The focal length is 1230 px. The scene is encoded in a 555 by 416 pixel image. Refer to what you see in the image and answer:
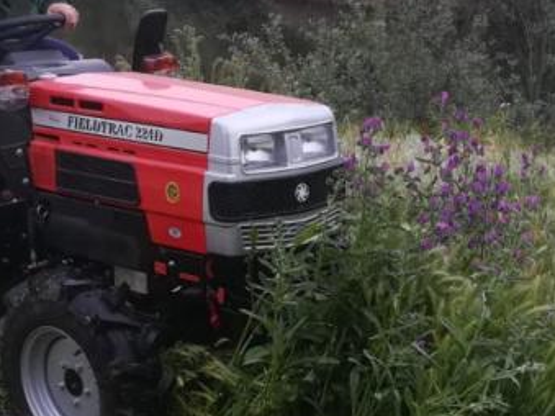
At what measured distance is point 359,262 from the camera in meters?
3.40

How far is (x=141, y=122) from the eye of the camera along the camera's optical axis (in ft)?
11.3

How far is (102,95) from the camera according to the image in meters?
3.56

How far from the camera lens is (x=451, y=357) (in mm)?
3264

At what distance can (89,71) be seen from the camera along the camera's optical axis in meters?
4.00

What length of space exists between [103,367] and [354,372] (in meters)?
0.68

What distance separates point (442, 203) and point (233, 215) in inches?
46.4

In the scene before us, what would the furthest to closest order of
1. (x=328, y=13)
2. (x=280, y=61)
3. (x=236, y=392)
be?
(x=328, y=13) → (x=280, y=61) → (x=236, y=392)

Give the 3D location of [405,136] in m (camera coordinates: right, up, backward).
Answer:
(0.89, 0.49, -8.52)

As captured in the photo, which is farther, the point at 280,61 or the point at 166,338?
the point at 280,61

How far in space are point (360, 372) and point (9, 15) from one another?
200 cm

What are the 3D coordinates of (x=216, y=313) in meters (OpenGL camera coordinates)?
(-0.17, -0.31, -3.55)

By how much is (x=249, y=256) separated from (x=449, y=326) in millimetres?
573

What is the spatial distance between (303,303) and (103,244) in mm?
640

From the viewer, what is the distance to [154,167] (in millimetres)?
3397

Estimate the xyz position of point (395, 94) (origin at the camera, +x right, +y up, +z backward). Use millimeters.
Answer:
(1122, 1075, -11714)

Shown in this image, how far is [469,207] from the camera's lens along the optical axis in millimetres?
4205

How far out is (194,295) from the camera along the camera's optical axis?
3513mm

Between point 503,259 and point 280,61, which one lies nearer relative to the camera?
point 503,259

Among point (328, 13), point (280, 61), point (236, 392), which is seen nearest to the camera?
point (236, 392)

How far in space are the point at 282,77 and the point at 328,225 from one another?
711cm

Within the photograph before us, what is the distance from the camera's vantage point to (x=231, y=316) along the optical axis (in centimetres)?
357
